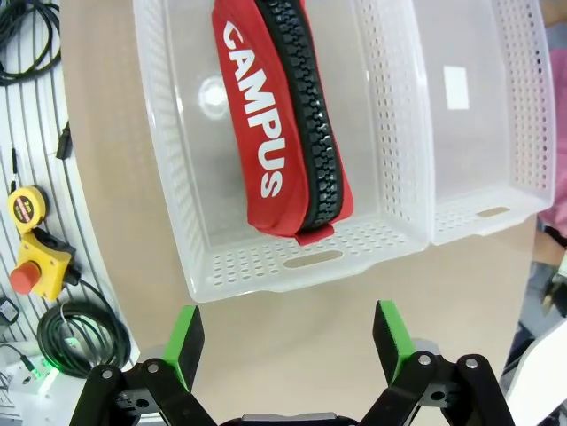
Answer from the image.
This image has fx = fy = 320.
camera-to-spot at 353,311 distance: 37.0cm
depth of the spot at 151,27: 20.0cm
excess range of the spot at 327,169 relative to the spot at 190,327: 8.5cm
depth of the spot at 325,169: 20.4cm
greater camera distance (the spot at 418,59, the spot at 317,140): the spot at 418,59
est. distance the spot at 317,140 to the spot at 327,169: 2.0cm
